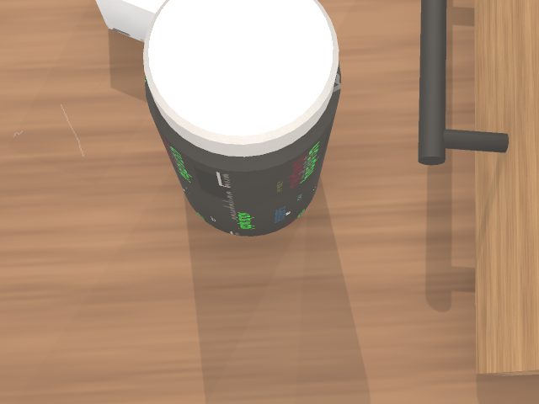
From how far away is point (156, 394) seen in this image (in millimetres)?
298

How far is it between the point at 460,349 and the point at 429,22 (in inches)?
5.70

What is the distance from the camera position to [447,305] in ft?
1.015

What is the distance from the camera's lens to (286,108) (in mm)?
202

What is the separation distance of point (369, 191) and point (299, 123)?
5.06 inches

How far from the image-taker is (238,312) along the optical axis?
30.8 cm

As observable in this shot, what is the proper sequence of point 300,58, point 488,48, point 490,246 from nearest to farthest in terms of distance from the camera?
point 300,58 < point 490,246 < point 488,48

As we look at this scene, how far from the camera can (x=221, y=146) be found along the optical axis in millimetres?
204

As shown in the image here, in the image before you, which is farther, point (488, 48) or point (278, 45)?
point (488, 48)

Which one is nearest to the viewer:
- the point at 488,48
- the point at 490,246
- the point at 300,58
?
the point at 300,58

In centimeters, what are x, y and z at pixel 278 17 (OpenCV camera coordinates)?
(0.3, -5.7, 21.0)

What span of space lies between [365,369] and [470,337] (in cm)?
5.0

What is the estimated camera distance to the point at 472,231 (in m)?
0.318

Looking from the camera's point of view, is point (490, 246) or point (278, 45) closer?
point (278, 45)

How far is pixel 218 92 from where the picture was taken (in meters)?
0.203

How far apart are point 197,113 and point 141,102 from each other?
0.142 m

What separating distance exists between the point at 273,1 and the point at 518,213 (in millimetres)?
122

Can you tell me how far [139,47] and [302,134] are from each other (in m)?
0.162

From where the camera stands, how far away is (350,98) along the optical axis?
33.6 centimetres

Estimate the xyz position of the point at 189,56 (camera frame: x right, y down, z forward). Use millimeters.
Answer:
(-24, -44, 206)

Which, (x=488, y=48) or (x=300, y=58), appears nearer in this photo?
(x=300, y=58)

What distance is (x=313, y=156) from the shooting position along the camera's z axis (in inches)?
9.34

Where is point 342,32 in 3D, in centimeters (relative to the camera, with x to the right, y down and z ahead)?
(3.7, -8.7, 34.6)
